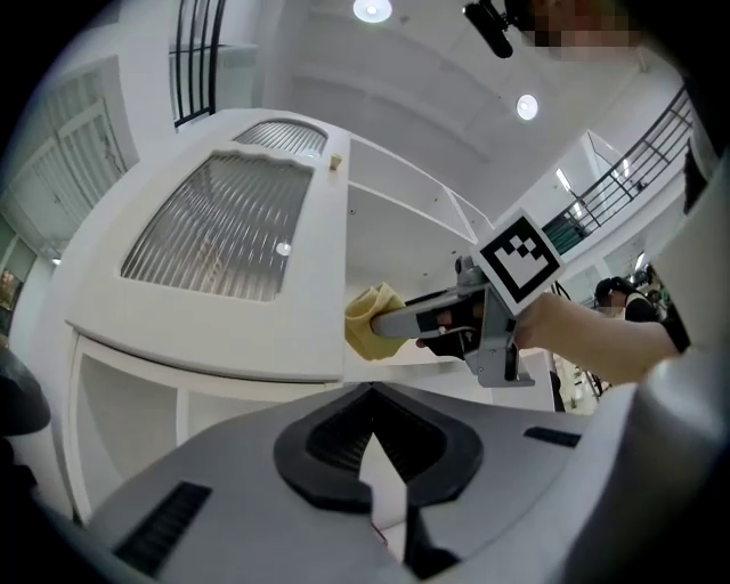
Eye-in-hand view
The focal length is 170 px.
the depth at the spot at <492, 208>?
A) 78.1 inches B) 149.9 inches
B
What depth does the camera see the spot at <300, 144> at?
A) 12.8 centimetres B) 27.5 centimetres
B
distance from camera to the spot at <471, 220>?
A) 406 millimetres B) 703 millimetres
B
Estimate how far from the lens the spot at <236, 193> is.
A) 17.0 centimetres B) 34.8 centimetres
A
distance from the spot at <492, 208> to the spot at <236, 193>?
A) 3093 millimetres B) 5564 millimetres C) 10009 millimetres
B
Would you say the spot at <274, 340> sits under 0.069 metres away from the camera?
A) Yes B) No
B
